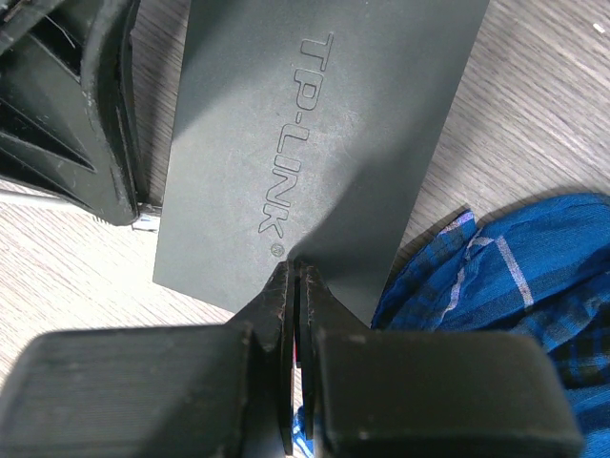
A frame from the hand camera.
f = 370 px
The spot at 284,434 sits 7.7 cm from the camera.
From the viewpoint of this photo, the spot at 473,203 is 15.6 cm away.
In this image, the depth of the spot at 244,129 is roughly 14.3 cm.
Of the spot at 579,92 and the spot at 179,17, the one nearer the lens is the spot at 579,92.
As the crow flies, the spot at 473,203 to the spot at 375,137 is 5.5 cm.
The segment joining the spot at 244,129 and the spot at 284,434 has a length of 10.6 cm.
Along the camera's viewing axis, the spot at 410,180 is 13.6 cm out.
